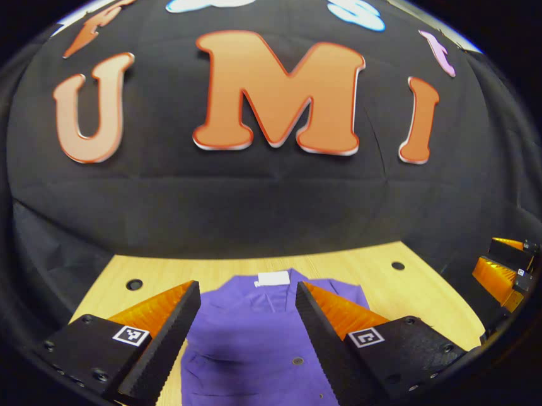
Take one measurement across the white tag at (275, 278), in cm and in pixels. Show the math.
Real size: about 9.0 cm
Edge pixels: (257, 280), (289, 277)
Apparent size = sqrt((289 - 257)^2 + (280 - 277)^2) = 32 px
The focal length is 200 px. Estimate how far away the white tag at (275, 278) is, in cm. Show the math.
Distance = focal length * real size / apparent size = 200 * 9.0 / 32 = 56.2 cm
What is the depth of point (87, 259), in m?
0.581
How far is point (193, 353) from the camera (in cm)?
29.3
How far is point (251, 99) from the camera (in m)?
0.353
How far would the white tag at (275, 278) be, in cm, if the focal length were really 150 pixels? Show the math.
Distance = focal length * real size / apparent size = 150 * 9.0 / 32 = 42.2 cm
